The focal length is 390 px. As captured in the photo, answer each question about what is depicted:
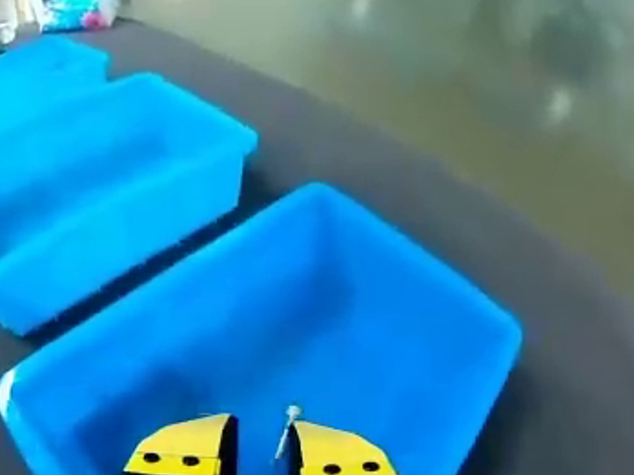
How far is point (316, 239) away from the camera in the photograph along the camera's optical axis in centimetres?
18.3

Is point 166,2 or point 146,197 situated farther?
point 166,2

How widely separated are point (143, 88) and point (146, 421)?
0.698ft

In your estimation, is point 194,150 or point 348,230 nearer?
point 348,230

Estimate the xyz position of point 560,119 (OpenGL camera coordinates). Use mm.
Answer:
(204, 95, -262)

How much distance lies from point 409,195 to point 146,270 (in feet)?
0.640

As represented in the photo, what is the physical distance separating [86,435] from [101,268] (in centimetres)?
7.9

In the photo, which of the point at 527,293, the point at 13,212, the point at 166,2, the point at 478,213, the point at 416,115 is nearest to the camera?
the point at 13,212

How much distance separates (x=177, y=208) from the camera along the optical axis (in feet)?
0.595

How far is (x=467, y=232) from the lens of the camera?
0.900ft

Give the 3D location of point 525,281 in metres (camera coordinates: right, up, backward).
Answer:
(0.154, -0.031, -0.252)

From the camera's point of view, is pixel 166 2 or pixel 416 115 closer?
pixel 416 115

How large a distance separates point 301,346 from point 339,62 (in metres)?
0.290

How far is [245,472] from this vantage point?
0.129 m

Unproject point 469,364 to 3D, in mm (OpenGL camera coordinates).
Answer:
(68, -55, -154)

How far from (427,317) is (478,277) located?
0.323 feet

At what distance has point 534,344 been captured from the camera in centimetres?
21.1

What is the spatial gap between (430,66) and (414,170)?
96 millimetres

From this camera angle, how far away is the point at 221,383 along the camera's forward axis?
0.152m

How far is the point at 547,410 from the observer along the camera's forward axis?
0.588 ft

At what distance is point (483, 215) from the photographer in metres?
0.295

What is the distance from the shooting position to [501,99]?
0.286 m

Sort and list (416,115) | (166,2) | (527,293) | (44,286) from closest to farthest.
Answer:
(44,286), (527,293), (416,115), (166,2)
